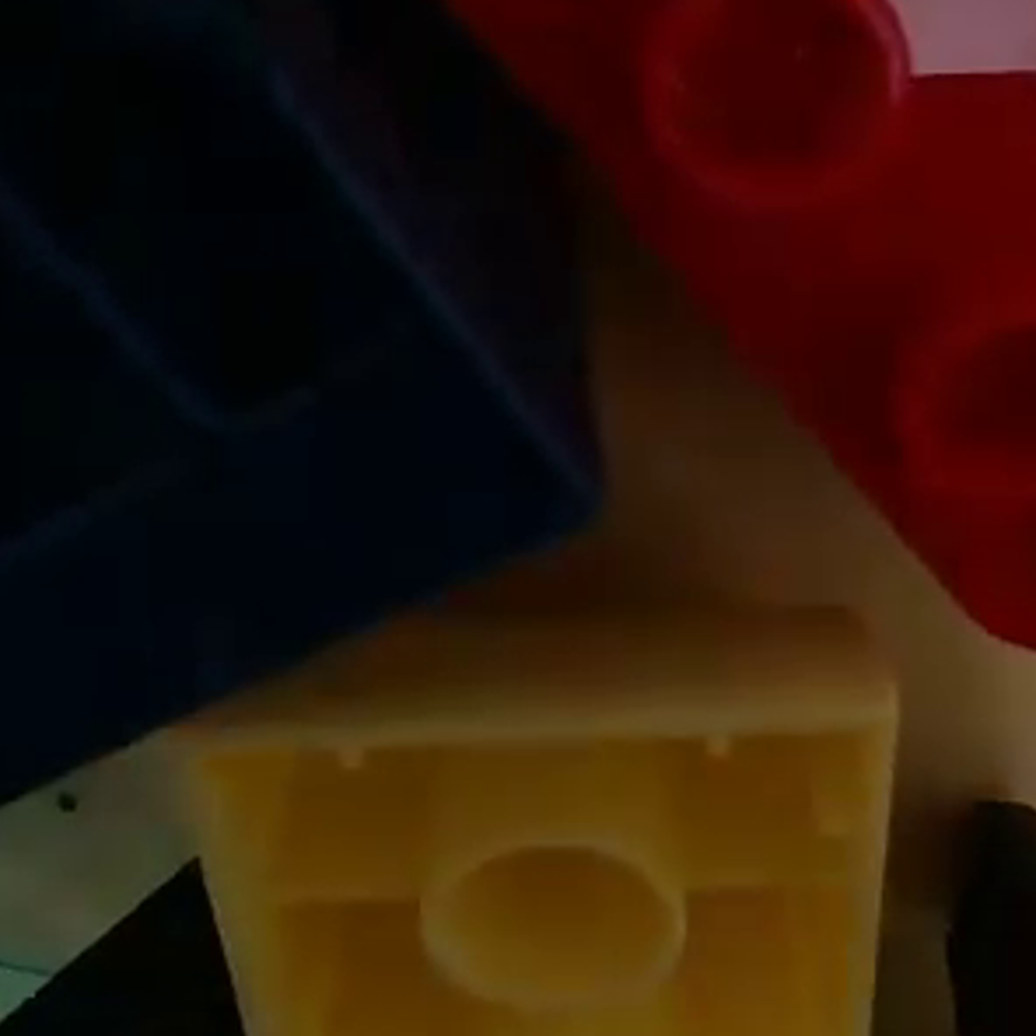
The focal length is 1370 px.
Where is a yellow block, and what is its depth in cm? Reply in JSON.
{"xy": [544, 873], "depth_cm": 7.3}
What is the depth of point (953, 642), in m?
0.09
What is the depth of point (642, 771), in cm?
6.9
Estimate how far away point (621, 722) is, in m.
0.07
